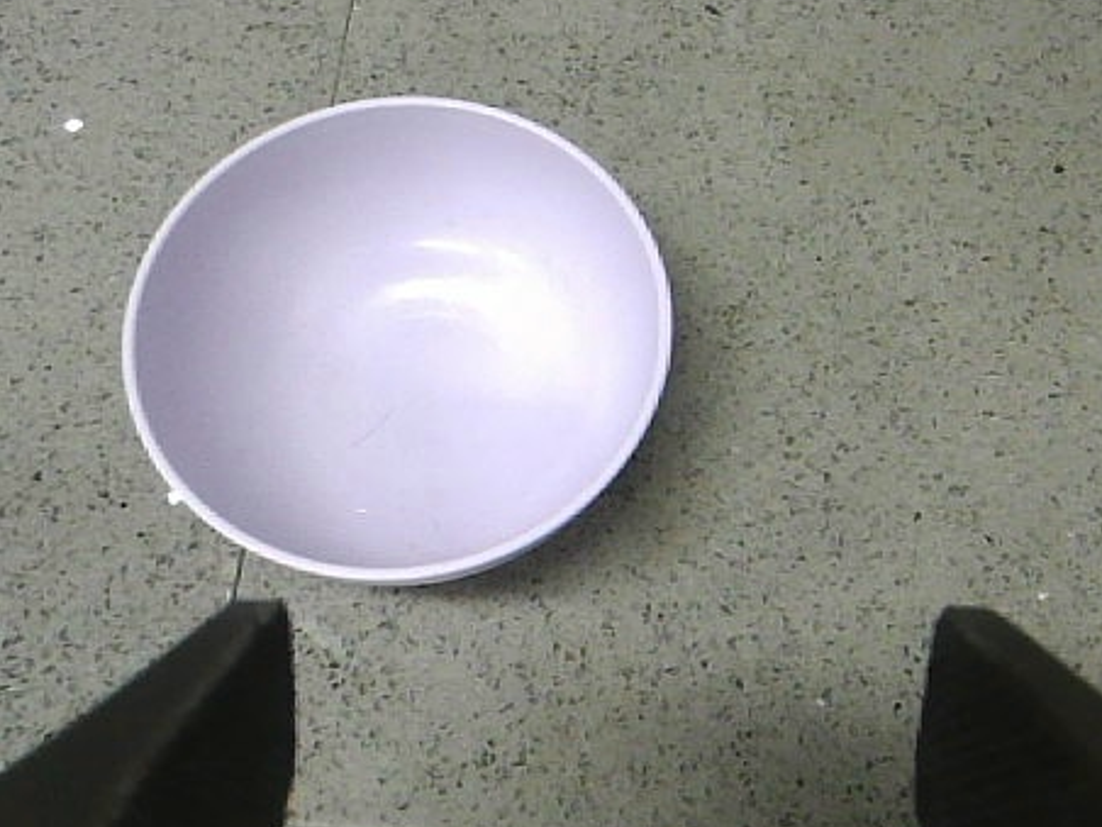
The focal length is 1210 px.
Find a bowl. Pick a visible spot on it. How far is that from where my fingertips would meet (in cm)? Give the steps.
Where the fingertips would meet: pixel (617, 693), depth ≈ 12.0 cm
Bowl: pixel (401, 318), depth ≈ 34.8 cm
Ahead = object depth - fingertip depth = 34.8 - 12.0 = 22.8 cm
Right of the fingertips ≈ -6.2 cm
Down from the fingertips ≈ -5.1 cm
Distance = √(ahead² + right² + down²) = √(22.8² + (-6.2)² + (-5.1)²) = 24.2 cm
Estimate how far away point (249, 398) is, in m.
0.325
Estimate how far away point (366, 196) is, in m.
0.339
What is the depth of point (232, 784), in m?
0.099
